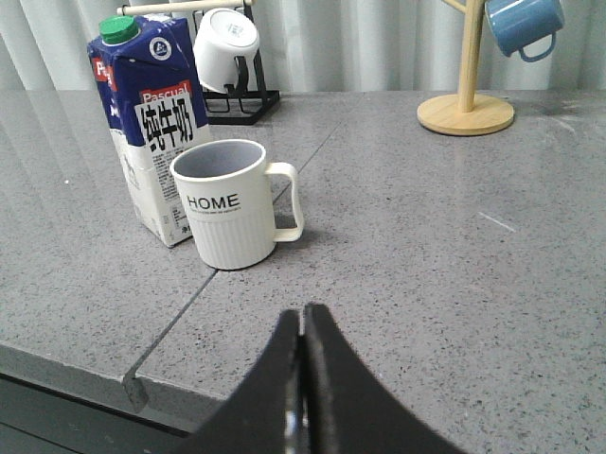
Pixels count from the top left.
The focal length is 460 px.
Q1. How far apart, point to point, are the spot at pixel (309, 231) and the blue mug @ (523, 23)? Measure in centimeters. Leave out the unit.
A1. 30.6

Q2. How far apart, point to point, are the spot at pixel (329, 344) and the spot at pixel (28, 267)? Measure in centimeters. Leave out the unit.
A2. 48.8

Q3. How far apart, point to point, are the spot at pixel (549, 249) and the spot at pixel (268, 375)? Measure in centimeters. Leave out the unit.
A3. 35.2

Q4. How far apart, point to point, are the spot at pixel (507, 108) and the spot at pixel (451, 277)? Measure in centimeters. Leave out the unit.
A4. 34.4

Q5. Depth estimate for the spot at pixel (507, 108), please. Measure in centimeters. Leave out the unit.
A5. 60.8

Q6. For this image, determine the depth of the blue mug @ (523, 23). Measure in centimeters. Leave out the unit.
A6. 47.7

